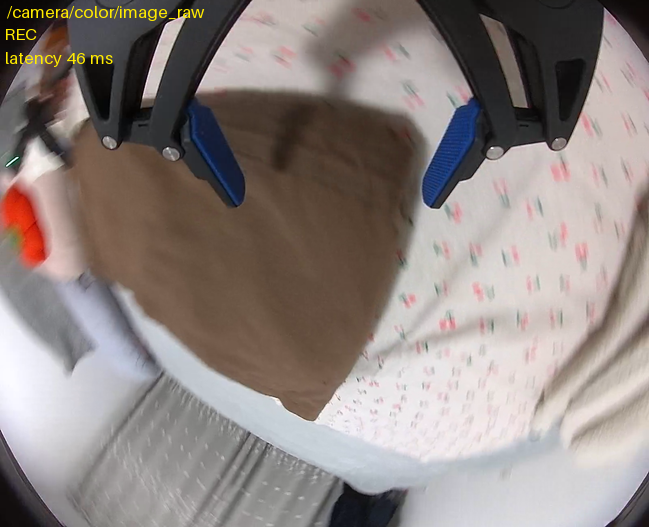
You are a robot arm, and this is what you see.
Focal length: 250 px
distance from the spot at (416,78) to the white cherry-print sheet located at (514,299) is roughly 168 mm
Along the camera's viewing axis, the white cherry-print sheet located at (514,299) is 154 mm out.
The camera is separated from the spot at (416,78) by 105 mm.
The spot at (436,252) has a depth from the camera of 164 mm.
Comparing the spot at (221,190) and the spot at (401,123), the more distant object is the spot at (401,123).
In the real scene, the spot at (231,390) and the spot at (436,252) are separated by 702 mm, point to point.
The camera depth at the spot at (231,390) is 629 mm.
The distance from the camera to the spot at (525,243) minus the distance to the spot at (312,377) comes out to -96 mm.
